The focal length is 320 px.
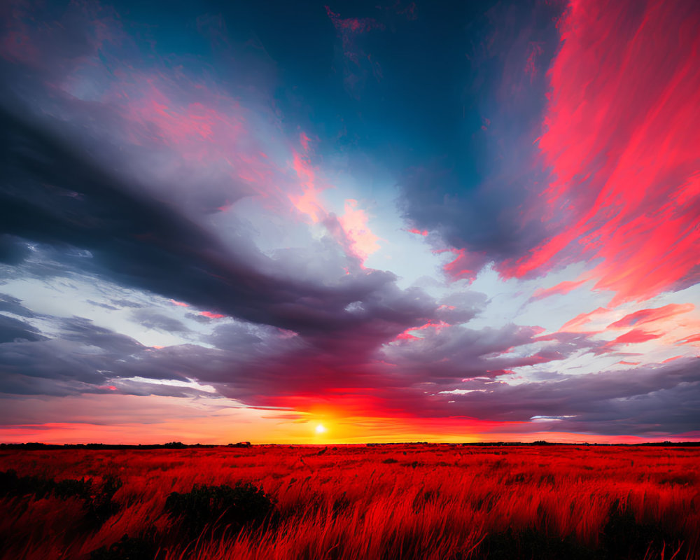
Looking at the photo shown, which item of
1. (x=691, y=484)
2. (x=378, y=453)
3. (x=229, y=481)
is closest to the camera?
(x=229, y=481)

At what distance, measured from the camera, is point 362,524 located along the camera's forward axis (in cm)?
388

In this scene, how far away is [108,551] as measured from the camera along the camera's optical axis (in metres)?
2.74

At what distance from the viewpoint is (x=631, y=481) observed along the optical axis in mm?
12055

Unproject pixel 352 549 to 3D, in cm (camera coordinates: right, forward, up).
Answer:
(2, 326, -273)

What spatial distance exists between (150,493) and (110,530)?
9.19 feet

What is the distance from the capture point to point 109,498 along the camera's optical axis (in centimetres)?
449

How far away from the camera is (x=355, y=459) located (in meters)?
24.8

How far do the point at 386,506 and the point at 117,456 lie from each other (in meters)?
37.8

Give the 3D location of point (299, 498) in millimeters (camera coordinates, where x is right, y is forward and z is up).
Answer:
(-888, 5641, -3829)

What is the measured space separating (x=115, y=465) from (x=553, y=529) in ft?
90.6

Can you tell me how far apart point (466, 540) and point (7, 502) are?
552 cm

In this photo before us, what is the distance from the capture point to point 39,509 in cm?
362

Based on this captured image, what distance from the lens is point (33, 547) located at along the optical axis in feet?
9.41

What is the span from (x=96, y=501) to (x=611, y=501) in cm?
809

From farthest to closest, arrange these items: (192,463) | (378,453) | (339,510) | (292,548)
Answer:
(378,453)
(192,463)
(339,510)
(292,548)

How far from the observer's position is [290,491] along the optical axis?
571cm

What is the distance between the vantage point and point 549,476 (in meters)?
12.5

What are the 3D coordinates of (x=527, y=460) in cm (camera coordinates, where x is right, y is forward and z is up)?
(1176, 2136, -1199)

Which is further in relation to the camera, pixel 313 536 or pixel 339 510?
pixel 339 510

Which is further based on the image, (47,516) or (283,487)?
(283,487)

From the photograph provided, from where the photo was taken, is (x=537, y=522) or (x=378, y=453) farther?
(x=378, y=453)

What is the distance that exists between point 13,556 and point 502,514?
17.6 feet
